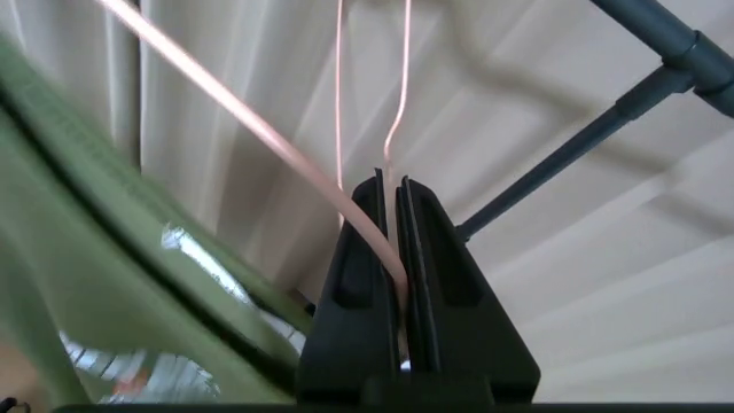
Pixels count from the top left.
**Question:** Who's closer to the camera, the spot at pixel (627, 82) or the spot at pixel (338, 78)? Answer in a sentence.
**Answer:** Between the spot at pixel (627, 82) and the spot at pixel (338, 78), the one that comes first in depth is the spot at pixel (627, 82).

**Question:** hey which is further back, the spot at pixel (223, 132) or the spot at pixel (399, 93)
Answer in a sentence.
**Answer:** Between the spot at pixel (223, 132) and the spot at pixel (399, 93), the more distant from the lens is the spot at pixel (223, 132).

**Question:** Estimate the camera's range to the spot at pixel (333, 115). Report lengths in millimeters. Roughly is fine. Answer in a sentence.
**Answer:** The distance from the camera to the spot at pixel (333, 115) is 661 mm.

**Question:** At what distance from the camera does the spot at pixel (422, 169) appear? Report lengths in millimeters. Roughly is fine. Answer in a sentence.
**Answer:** The z-distance from the camera to the spot at pixel (422, 169) is 701 mm.

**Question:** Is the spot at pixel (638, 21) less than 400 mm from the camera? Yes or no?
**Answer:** yes

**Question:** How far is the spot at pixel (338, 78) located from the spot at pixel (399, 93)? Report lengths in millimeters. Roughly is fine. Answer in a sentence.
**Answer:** The direct distance between the spot at pixel (338, 78) and the spot at pixel (399, 93) works out to 101 mm.

